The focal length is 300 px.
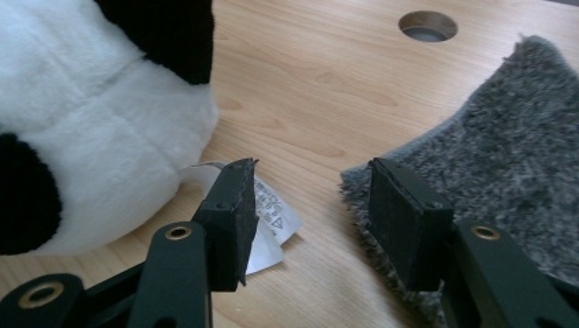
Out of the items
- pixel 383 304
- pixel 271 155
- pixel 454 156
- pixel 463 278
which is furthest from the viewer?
pixel 271 155

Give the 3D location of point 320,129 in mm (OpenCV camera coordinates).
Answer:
(21, -23, 202)

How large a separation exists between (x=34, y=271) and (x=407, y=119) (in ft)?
0.784

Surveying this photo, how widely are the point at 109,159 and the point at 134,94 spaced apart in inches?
1.10

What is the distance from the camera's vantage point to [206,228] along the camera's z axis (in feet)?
0.227

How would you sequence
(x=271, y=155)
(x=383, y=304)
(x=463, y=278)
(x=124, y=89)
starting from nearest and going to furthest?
1. (x=463, y=278)
2. (x=124, y=89)
3. (x=383, y=304)
4. (x=271, y=155)

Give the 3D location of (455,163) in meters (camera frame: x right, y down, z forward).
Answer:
(0.089, 0.000, 0.159)

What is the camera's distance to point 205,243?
0.065m

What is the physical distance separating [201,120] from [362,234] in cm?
10.5

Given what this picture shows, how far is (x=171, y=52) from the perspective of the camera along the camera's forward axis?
5.03 inches

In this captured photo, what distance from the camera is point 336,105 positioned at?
0.213 metres

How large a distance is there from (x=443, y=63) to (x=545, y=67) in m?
0.078

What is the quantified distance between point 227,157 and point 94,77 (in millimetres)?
95

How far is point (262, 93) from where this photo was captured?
0.226 metres

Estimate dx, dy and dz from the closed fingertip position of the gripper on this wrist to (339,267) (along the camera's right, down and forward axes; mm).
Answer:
(17, 46, 37)

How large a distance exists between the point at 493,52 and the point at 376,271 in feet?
0.673

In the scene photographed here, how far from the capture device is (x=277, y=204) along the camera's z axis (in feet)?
0.545

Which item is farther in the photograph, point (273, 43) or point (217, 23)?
point (217, 23)

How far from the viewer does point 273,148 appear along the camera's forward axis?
0.195 meters

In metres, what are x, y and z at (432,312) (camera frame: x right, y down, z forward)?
(0.053, 0.055, 0.110)

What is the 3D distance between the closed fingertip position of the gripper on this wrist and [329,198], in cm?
6.3

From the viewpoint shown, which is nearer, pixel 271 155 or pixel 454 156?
pixel 454 156

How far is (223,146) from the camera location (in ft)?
0.654

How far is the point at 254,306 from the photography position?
14.2 centimetres

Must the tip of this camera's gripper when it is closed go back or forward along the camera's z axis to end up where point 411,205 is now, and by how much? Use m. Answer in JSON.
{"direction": "back", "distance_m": 0.039}

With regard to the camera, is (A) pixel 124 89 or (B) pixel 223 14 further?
(B) pixel 223 14

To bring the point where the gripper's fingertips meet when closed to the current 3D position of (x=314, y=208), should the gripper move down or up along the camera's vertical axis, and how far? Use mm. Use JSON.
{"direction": "down", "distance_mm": 19}
